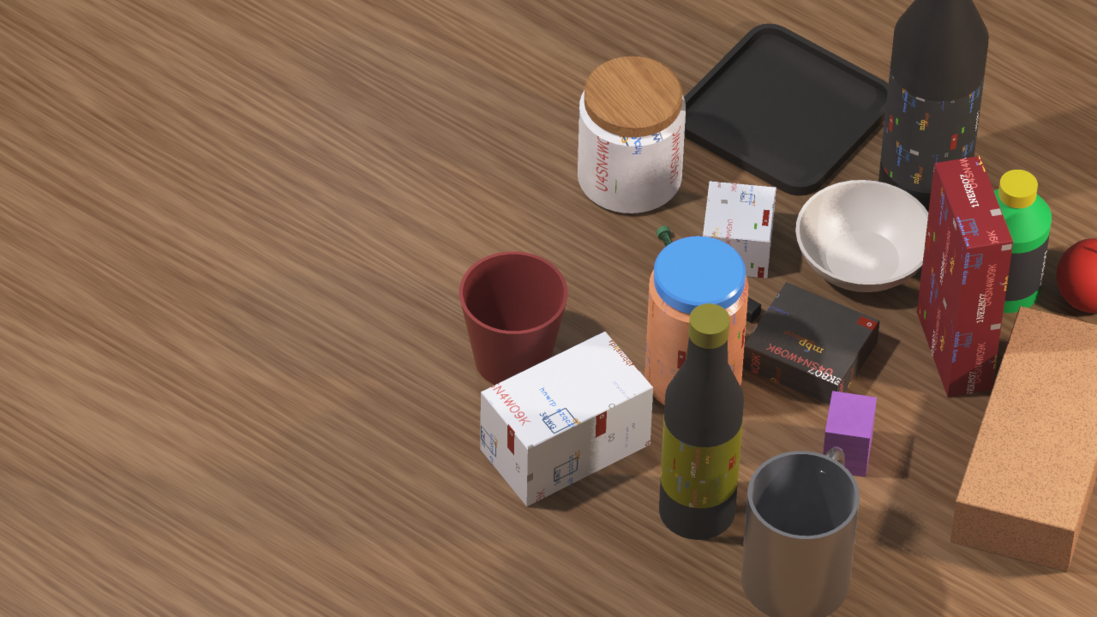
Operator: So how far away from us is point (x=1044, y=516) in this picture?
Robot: roughly 3.56 m
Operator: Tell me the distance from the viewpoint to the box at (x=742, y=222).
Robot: roughly 3.76 m
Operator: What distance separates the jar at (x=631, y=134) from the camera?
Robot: roughly 3.75 m
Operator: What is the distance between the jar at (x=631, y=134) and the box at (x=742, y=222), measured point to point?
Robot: roughly 0.12 m
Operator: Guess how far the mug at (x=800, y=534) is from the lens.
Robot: roughly 3.60 m
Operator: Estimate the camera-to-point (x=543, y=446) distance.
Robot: roughly 3.58 m
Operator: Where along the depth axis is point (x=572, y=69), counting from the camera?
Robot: roughly 3.93 m
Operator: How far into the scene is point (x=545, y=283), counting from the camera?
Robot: roughly 3.69 m
